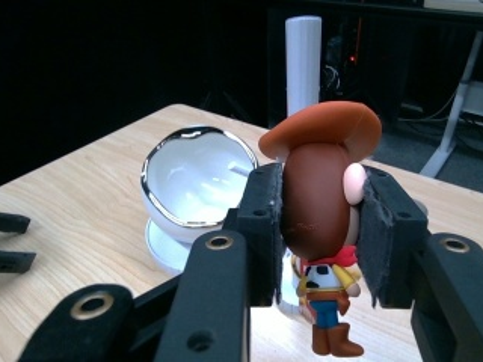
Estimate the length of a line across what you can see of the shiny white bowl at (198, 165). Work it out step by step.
True size ≈ 12.8 cm
Opposite edges: (157, 224), (230, 132)
Apparent size = sqrt((230 - 157)^2 + (224 - 132)^2) = 117 px
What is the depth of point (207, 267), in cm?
6.3
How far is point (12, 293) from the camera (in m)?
0.351
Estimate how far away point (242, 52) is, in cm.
160.1
